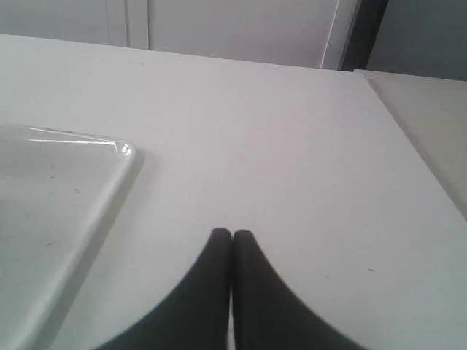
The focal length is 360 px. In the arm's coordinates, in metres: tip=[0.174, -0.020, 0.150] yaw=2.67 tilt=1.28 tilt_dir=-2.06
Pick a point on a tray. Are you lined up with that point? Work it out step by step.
Tray: at (110, 175)
Going straight down, the gripper lands: below the picture
Offset right in the picture ~ -0.121 m
Offset up in the picture ~ 0.230 m
Picture right, in the arm's axes = (cos(yaw), sin(yaw)) = (cos(2.67), sin(2.67)) = (-0.891, 0.454)
Picture up, in the arm's axes = (-sin(yaw), cos(yaw)) = (-0.454, -0.891)
Move = offset right * picture right + offset up * picture up = -0.121 * (-0.891, 0.454) + 0.230 * (-0.454, -0.891) = (0.003, -0.260) m
New position = tip + move = (0.174, -0.020) + (0.003, -0.260) = (0.177, -0.280) m
Length of the move = sqrt(0.003**2 + (-0.260)**2) = 0.260 m
Lined up (within 0.02 m)? 0.260 >= 0.02, so no
